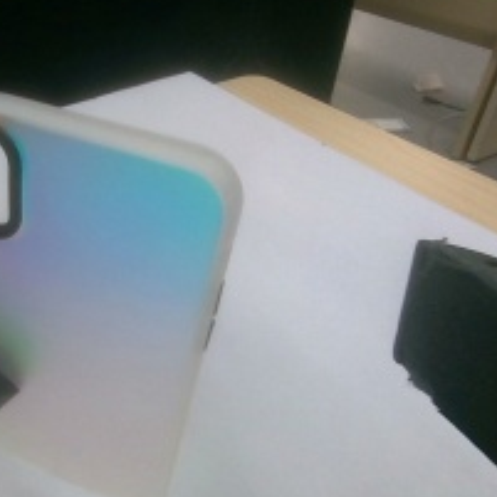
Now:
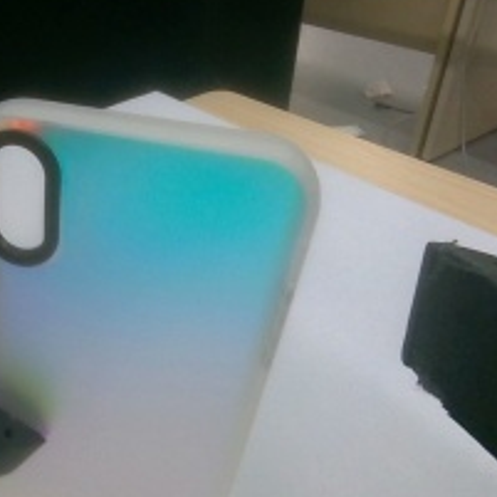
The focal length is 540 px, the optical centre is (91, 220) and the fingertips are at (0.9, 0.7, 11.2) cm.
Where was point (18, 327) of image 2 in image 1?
out of view
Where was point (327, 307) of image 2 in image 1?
[330, 295]
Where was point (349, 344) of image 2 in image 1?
[348, 332]
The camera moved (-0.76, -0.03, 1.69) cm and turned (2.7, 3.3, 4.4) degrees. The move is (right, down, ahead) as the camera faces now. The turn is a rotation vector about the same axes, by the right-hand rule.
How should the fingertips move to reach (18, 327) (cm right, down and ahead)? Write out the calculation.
Match in image 1: out of view, so can't triangulate
Depth by eye ≈ 13.3 cm
Right of the camera = (x − centre x) × depth / focal length = (18 − 91) × 13.3 / 540 = -1.8 cm
Down from the camera = (y − centre y) × depth / focal length = (327 − 220) × 13.3 / 540 = 2.6 cm
Offset = (right, down, depth) − fingertips = (-1.8, 2.6, 13.3) − (0.9, 0.7, 11.2) = (-2.7, 1.9, 2.1) cm
Would closing now pinch that exact spot? no
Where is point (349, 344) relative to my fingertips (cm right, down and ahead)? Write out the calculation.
Match in image 1: (348, 332)
Lens distortion: small
Without the rotation = (348, 332) rotated by (-2.7, -3.3, -4.4) degrees = (322, 337)
Parallax in x = 322 − 349 = -27 px
Pixels from centre = 322 − 91 = 231 px
Depth = (focal length × move right − pixels from centre × move ahead) / parallax = (540 × (-0.76) − 231 × 1.69) / (-27) = (-410.4 − 390.39) / (-27) = -800.79 / (-27) = 29.7 cm
Right of the camera ≈ 14.3 cm
Down from the camera ≈ 6.9 cm
Offset = (right, down, depth) − fingertips = (14.3, 6.9, 29.7) − (0.9, 0.7, 11.2) = (13.4, 6.2, 18.5) cm
Would closing now pinch that exact spot? no
